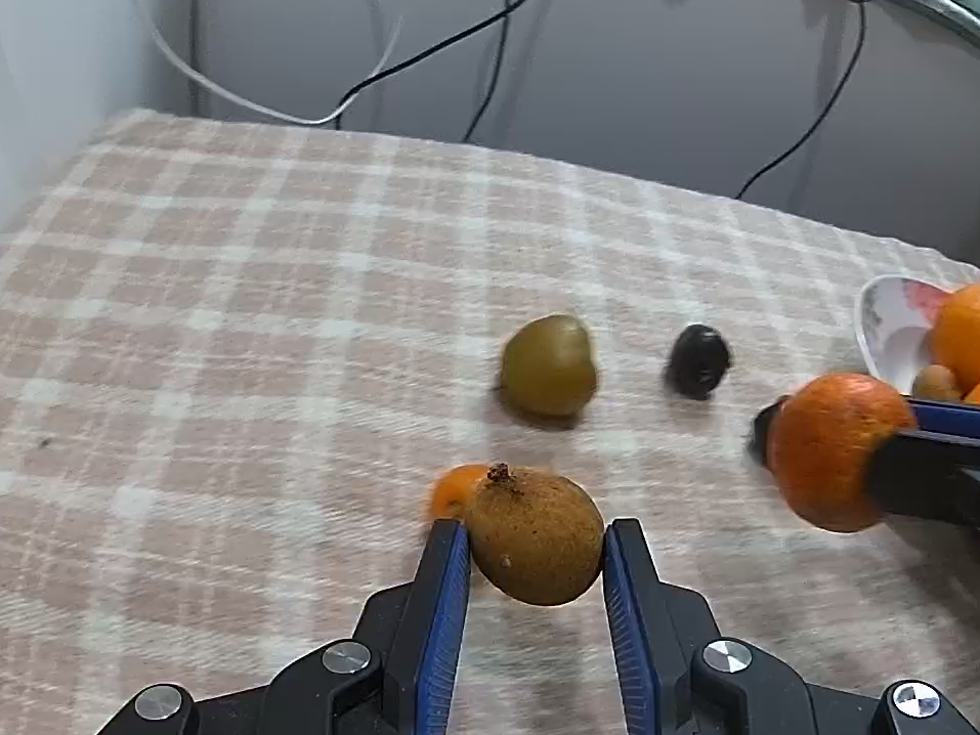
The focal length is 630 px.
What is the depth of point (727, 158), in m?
0.52
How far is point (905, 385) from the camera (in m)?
0.27
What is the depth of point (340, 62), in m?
0.43
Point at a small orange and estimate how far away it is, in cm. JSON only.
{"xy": [831, 428], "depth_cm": 13.2}
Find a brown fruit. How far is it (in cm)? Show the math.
Pixel: (535, 525)
Opposite edges: (524, 601), (541, 469)
Size in pixels = √((541 − 524)² + (601 − 469)²) = 133 px
True size ≈ 2.6 cm
Distance = focal length × true size ÷ size in pixels = 630 × 2.6 ÷ 133 = 12.3 cm
